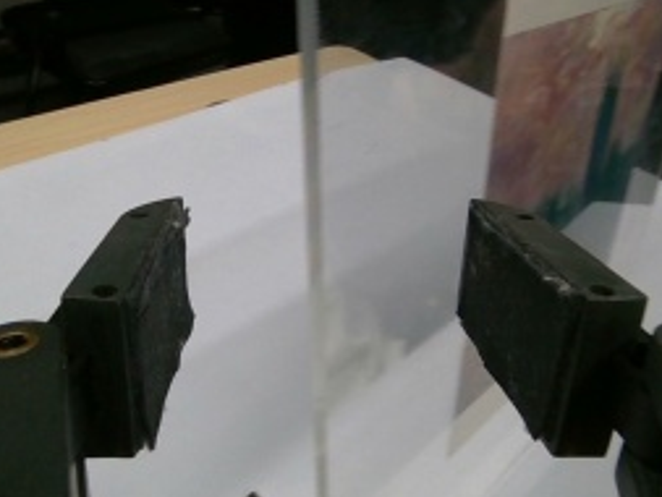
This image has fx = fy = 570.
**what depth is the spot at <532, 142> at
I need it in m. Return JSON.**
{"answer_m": 0.154}

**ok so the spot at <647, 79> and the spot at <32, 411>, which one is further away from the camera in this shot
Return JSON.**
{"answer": "spot at <647, 79>"}

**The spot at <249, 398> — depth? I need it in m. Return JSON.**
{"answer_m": 0.301}

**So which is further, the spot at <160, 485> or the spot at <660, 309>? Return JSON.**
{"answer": "spot at <660, 309>"}

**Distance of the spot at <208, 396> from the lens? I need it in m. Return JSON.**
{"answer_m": 0.298}

